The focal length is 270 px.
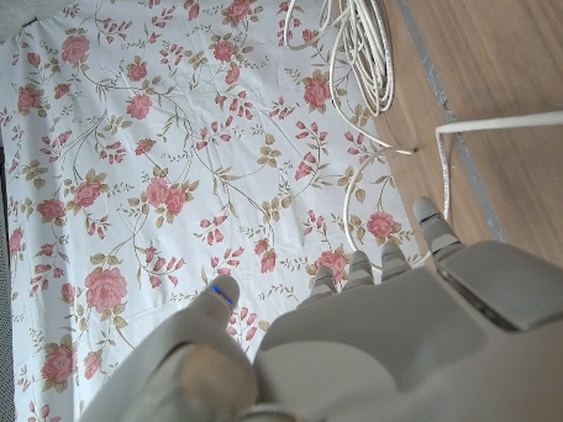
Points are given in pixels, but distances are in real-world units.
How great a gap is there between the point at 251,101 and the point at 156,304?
1.398 feet

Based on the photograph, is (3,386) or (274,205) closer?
(274,205)

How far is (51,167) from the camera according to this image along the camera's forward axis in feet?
2.349

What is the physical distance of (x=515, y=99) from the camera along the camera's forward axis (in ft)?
0.508

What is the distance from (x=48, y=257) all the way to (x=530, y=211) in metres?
0.831

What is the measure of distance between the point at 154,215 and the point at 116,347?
0.788 ft

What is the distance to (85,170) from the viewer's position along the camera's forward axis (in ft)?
2.197

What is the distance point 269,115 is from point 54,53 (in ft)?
2.050

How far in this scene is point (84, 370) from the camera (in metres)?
0.549

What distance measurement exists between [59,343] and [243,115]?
1.873 feet

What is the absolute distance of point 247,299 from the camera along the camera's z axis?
0.519 metres

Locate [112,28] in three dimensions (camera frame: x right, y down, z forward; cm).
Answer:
(-42.3, -42.6, 76.9)

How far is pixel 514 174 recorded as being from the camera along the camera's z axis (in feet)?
0.569

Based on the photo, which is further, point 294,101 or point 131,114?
point 131,114

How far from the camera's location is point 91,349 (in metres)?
0.554

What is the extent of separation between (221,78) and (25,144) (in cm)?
50.1

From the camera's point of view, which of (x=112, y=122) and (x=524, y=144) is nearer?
(x=524, y=144)

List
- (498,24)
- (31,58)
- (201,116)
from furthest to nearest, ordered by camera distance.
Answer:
1. (31,58)
2. (201,116)
3. (498,24)

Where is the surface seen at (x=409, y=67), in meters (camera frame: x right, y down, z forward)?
(0.143, -0.146, 0.294)

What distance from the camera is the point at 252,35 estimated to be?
648 mm

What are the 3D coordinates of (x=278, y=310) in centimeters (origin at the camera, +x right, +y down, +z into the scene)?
(-0.3, 16.8, 50.1)

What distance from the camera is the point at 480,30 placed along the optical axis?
0.168 meters

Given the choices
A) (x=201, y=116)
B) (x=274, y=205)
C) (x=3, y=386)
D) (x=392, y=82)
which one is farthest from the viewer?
(x=3, y=386)
